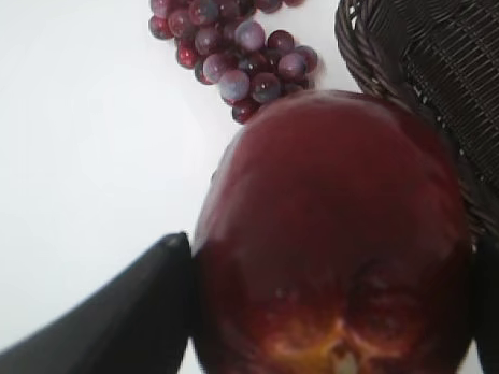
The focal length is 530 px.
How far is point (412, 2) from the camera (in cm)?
31.0
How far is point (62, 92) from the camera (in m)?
0.378
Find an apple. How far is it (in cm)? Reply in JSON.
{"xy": [333, 239], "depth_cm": 9.8}
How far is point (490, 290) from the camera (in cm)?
10.4
